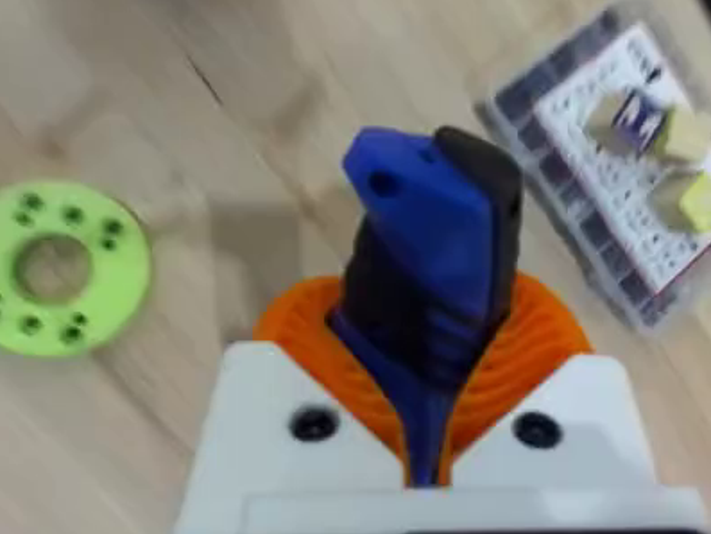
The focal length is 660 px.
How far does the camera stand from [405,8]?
39.9 centimetres

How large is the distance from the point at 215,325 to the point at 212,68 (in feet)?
0.483

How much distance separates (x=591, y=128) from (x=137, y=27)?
270mm

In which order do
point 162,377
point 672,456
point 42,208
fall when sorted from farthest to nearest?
point 672,456, point 162,377, point 42,208

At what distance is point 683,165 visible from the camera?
40.0 centimetres

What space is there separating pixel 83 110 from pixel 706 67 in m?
0.422

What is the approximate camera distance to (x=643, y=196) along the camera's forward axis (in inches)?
16.54

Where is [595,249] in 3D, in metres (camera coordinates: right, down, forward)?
(0.158, -0.011, 0.421)

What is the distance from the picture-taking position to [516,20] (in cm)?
41.9

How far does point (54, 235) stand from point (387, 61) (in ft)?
0.697

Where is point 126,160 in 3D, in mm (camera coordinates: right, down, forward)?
(-125, -59, 367)

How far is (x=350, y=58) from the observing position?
15.48 inches

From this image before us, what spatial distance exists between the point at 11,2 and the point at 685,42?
43.0 cm

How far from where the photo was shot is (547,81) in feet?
1.321

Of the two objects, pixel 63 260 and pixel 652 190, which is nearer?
pixel 63 260

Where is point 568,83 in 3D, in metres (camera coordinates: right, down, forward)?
(0.132, -0.114, 0.393)

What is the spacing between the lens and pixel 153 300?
38.0 cm

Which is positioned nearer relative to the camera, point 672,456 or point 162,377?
point 162,377

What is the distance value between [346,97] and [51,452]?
261 mm

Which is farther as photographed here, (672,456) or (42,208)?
(672,456)

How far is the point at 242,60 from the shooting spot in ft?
1.236

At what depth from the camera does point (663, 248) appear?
429 millimetres

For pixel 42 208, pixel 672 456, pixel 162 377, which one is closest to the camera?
pixel 42 208
